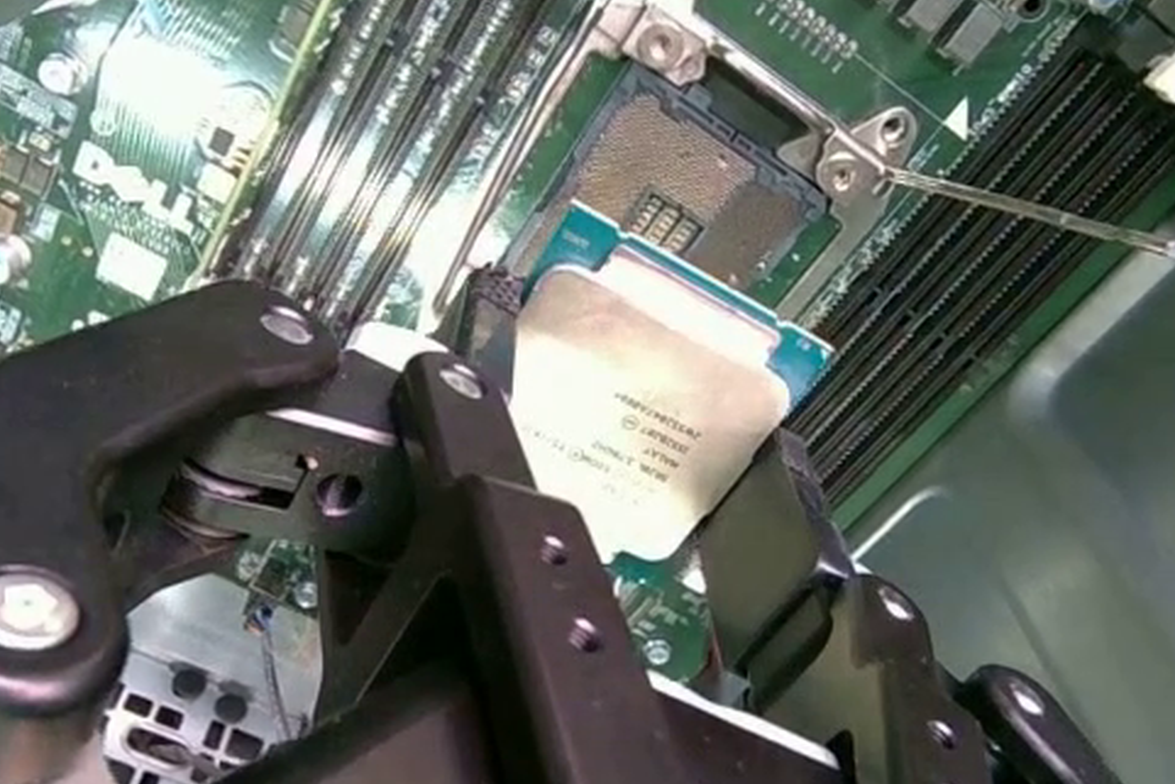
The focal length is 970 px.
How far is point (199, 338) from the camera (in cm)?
9.6
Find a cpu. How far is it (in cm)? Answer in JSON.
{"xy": [648, 401], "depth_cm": 14.5}
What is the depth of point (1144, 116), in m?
0.192
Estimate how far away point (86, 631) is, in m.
0.062
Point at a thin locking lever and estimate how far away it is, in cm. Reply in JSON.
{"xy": [1066, 221], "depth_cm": 20.2}
